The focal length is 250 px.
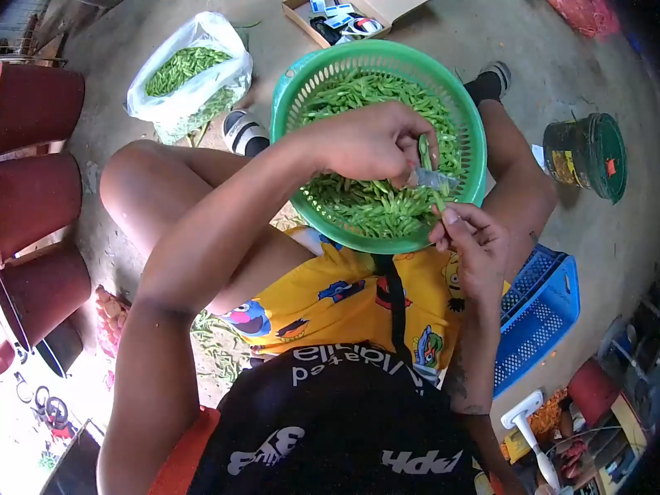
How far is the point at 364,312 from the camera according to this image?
0.359 metres

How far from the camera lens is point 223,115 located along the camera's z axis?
0.653 m

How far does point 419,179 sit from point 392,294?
18.7cm

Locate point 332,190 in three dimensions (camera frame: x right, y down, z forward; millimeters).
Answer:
(4, -87, 384)

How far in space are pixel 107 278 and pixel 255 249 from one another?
1.043 meters

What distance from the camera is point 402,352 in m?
0.331

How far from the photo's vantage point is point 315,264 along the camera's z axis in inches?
15.35

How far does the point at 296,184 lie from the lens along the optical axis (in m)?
0.225

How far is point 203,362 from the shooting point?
974 mm

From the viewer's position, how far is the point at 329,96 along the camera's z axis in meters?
0.355

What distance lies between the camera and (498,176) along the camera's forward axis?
43.0cm

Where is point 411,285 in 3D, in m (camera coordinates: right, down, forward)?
(0.137, 0.064, 0.410)

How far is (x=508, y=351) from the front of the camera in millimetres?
747

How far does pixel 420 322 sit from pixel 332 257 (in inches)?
7.10

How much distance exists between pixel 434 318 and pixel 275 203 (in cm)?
29.5

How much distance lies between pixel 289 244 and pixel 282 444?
0.982ft

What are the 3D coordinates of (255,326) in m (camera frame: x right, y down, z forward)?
(-0.106, 0.113, 0.341)
